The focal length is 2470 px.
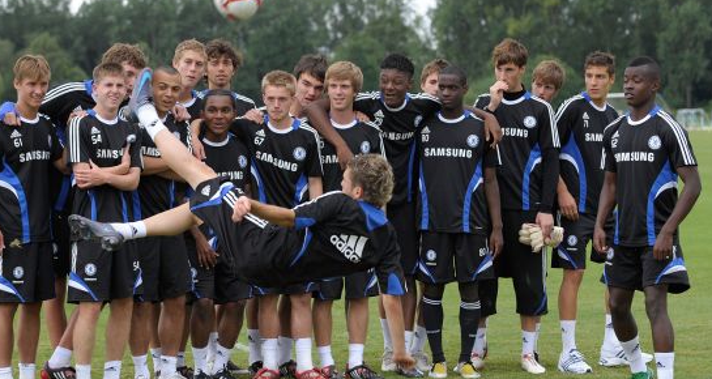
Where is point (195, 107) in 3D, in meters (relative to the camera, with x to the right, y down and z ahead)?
(-1.22, -0.62, 18.68)

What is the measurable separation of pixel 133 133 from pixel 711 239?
23313mm

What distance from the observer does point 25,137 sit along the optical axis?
1646cm

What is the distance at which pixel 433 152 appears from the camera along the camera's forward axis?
1885cm

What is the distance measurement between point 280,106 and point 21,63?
7.60 ft

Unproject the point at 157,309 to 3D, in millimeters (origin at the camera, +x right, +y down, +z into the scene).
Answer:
(-1497, 901, 18618)

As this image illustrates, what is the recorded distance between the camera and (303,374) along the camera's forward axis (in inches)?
702

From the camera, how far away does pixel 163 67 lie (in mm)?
17663

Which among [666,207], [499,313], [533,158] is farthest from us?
[499,313]

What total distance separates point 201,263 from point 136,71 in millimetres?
1482

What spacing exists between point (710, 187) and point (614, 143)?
146 ft

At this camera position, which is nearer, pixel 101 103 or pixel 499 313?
pixel 101 103

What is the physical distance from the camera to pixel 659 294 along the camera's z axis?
16.0 m

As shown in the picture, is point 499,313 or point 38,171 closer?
point 38,171

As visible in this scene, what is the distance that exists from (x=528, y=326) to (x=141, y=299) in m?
3.75

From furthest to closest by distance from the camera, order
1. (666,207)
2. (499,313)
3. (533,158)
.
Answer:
(499,313) > (533,158) > (666,207)

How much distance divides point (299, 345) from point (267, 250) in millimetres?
2655

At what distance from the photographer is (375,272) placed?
17815 mm

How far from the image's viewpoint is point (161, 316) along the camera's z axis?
17619 millimetres

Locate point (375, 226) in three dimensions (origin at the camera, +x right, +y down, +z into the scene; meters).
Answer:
(0.12, 0.23, 15.31)

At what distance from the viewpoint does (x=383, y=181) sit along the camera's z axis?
15150mm

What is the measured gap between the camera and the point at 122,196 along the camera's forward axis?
16.5m

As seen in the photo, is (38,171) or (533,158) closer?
(38,171)
